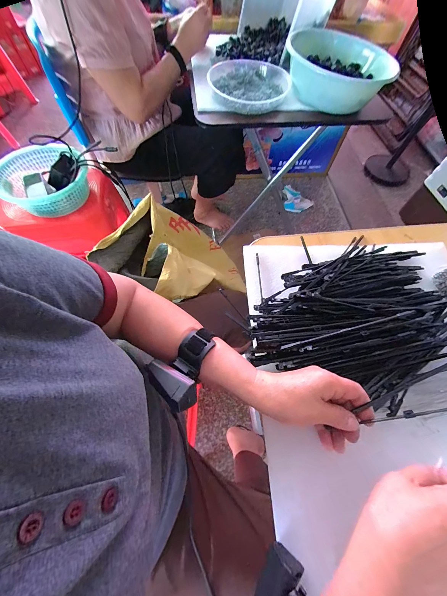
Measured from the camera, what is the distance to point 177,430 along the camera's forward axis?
367 millimetres

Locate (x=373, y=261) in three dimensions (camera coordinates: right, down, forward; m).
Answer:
(0.244, -0.060, 0.374)

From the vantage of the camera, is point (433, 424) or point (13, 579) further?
point (433, 424)

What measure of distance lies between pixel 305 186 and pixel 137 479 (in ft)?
5.580

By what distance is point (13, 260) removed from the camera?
18.0cm

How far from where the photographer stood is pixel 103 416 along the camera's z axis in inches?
7.10

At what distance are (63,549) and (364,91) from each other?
38.17 inches

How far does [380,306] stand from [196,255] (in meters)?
0.561

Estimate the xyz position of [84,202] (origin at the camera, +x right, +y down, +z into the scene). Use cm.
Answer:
(-41.5, -28.4, 68.7)

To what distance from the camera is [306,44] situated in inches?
25.21

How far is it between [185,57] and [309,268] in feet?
2.914

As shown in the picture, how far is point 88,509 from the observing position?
153mm

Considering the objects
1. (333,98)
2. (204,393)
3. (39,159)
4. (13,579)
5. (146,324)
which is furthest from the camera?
(204,393)

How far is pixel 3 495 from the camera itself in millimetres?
129

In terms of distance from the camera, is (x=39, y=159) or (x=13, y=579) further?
(x=39, y=159)

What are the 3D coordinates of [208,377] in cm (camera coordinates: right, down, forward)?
(-1.7, 9.3, 26.9)

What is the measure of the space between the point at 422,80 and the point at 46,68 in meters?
2.380

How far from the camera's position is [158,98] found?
0.726 m

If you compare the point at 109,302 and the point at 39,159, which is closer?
the point at 109,302

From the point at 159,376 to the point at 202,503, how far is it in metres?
0.265

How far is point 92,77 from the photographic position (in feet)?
2.235

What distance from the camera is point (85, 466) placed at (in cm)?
16.1

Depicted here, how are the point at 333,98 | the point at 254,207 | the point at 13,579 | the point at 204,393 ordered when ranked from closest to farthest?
1. the point at 13,579
2. the point at 333,98
3. the point at 204,393
4. the point at 254,207
